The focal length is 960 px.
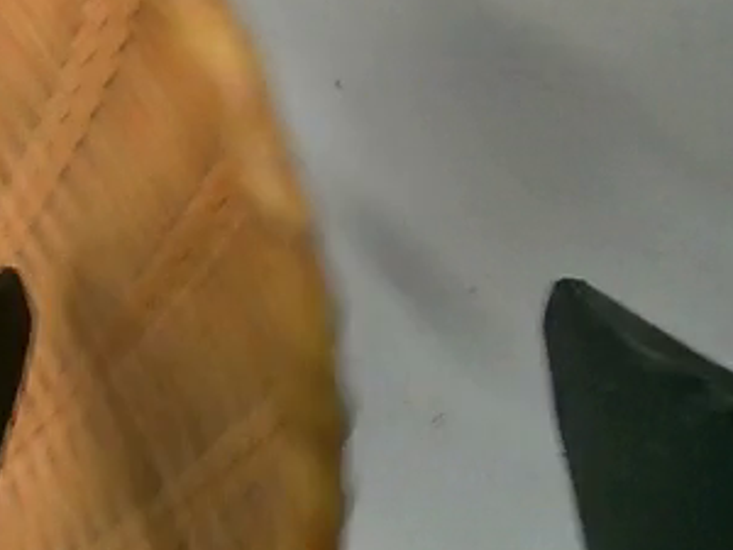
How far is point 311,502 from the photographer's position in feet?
0.367

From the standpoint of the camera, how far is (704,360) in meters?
0.110

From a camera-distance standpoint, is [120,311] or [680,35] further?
[680,35]

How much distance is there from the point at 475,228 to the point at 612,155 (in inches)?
2.06

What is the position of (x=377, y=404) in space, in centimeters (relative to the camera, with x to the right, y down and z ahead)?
(0.4, 4.5, 34.1)

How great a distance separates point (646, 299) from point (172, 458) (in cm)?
17.9

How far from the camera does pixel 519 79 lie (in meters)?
0.301

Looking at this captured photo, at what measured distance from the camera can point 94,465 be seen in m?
0.146

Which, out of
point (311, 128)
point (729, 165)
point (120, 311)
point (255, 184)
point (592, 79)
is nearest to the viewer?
point (255, 184)

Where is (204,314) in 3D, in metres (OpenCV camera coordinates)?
(-0.021, 0.005, 0.122)

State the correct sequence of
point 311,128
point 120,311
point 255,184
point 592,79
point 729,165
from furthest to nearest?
point 311,128
point 592,79
point 729,165
point 120,311
point 255,184

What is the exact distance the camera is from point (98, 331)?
0.140m

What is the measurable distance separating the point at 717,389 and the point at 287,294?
0.152 feet

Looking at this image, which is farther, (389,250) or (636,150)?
(389,250)

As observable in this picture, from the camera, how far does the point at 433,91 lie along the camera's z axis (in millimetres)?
322

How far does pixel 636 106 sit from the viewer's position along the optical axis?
276 millimetres

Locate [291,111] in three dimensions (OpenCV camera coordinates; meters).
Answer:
(-0.029, -0.063, 0.365)

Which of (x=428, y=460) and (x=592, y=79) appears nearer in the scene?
(x=592, y=79)

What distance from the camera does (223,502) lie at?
0.127 metres

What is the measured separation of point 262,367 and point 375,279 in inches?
8.90

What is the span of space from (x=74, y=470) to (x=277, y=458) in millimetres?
49

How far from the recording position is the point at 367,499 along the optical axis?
344mm
